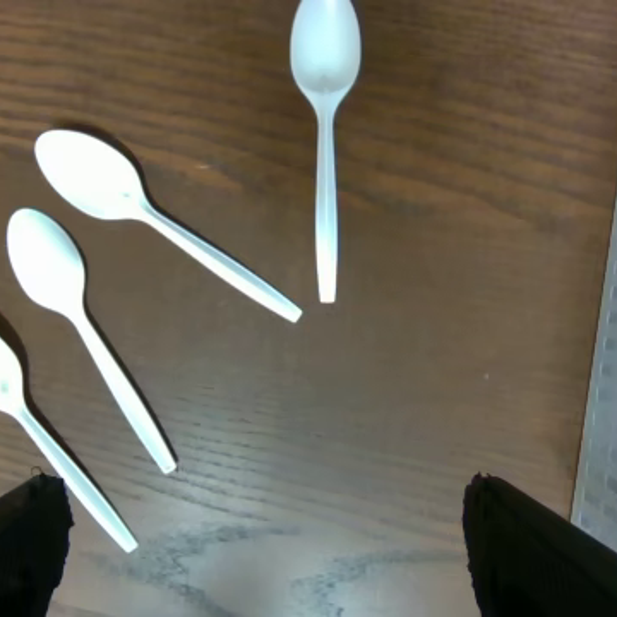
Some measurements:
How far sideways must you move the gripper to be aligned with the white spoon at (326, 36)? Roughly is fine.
right 4 centimetres

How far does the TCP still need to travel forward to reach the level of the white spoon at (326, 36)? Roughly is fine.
~25 centimetres

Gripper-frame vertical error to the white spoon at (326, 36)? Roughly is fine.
up 7 centimetres

